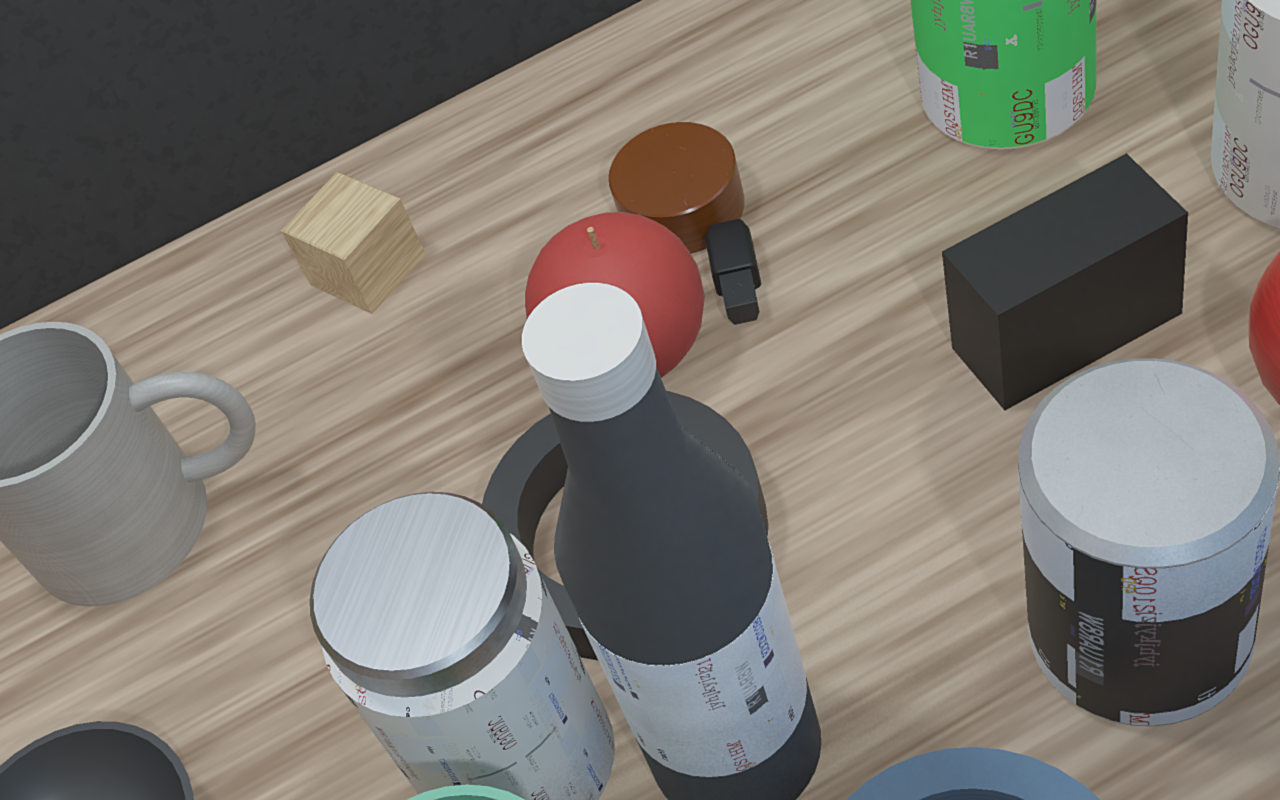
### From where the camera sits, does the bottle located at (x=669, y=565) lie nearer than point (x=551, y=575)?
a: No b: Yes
b

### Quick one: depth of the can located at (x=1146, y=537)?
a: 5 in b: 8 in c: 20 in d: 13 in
c

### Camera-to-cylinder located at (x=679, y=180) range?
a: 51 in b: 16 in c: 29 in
c

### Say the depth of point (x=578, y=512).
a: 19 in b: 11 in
a

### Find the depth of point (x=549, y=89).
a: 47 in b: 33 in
b

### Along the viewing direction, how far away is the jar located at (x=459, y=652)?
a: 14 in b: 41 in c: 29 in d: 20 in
d

